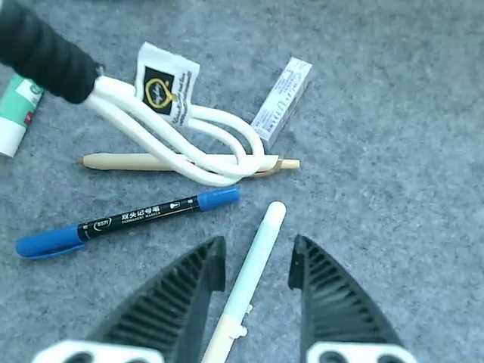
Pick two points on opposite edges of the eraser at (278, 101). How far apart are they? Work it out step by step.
True size ≈ 2.0 cm
Edge pixels: (267, 95), (293, 110)
Size in pixels = sqrt((293 - 267)^2 + (110 - 95)^2) = 30 px
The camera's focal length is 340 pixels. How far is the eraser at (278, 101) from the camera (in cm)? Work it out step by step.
Depth = focal length * true size / size in pixels = 340 * 2.0 / 30 = 22.7 cm
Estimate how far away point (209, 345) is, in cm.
19.0
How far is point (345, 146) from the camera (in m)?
0.222
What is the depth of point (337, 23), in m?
0.246
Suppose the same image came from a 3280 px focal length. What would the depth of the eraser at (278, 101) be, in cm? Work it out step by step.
Depth = focal length * true size / size in pixels = 3280 * 2.0 / 30 = 218.7 cm
